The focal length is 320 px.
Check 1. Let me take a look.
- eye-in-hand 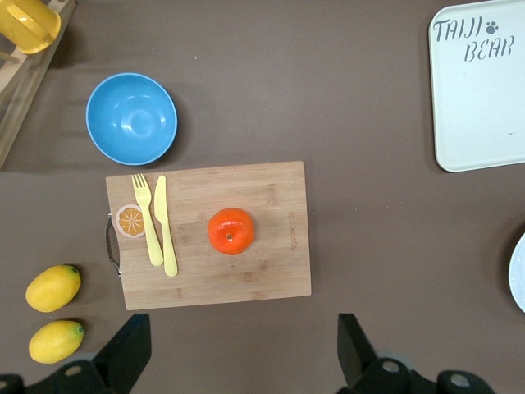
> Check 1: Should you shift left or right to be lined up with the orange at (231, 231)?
left
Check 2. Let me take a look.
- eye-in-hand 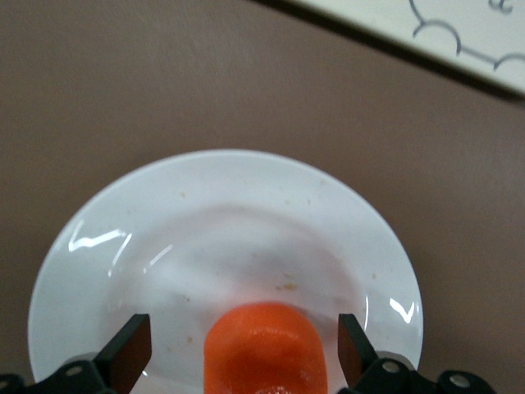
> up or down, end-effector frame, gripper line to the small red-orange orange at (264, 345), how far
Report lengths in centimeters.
down by 1.2 cm
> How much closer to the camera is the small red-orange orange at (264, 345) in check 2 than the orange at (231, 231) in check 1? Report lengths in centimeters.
32.3 cm
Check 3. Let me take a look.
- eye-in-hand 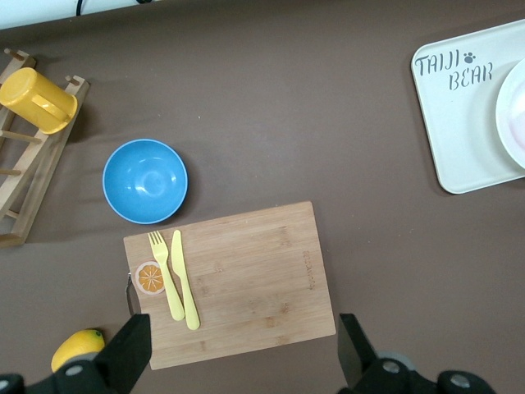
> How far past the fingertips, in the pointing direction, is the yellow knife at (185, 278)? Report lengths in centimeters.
roughly 37.1 cm
